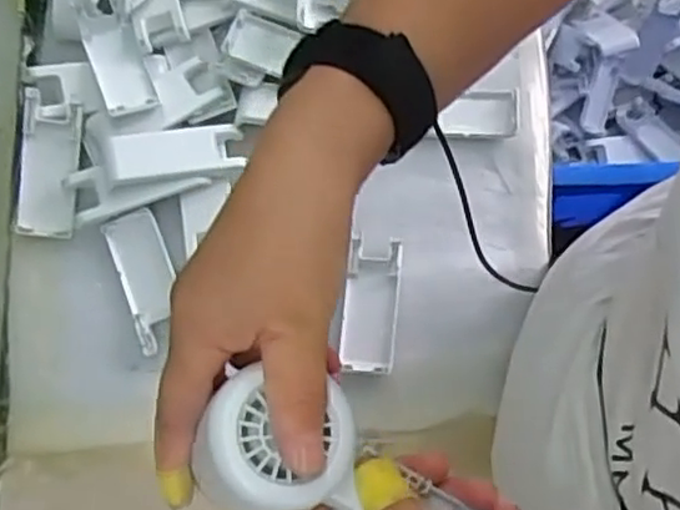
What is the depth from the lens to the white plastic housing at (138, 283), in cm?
58.6
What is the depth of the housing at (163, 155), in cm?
59.3
